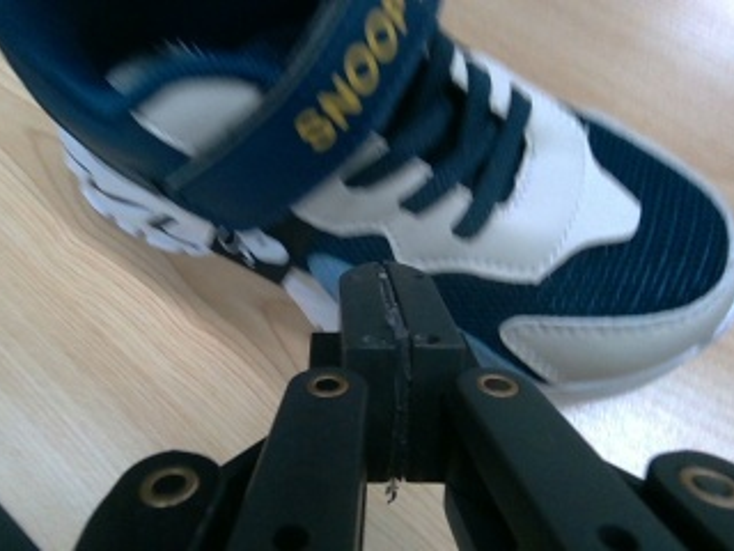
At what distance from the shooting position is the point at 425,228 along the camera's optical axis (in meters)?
0.136

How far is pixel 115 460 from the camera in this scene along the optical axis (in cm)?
15.9

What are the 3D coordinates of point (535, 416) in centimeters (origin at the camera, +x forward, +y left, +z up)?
(6.6, -2.2, -1.8)

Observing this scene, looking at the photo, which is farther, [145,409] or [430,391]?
[145,409]

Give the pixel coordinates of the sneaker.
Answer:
(496, 196)

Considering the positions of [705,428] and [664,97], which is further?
[664,97]

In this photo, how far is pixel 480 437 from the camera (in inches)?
2.52

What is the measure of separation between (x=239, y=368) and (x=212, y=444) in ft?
0.084

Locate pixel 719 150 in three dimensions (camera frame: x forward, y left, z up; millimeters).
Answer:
(188, -128, 46)

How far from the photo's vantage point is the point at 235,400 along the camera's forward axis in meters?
0.164

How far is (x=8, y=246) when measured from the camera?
0.604 ft

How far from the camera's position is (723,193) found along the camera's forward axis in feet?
0.600

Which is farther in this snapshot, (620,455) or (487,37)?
(487,37)

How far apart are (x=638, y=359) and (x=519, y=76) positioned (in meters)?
0.121

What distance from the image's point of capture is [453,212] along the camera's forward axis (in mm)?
135

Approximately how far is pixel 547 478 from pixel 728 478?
2.2 centimetres

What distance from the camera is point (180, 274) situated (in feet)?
0.586

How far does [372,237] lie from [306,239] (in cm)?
1.9
